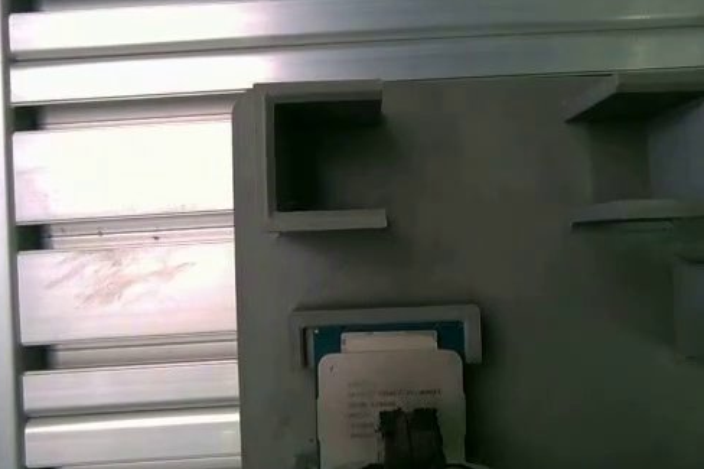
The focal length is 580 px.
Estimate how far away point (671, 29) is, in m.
0.194
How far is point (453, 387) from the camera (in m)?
0.167
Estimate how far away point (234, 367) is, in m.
0.187
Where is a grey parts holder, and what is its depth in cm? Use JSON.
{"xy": [667, 159], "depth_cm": 17.5}
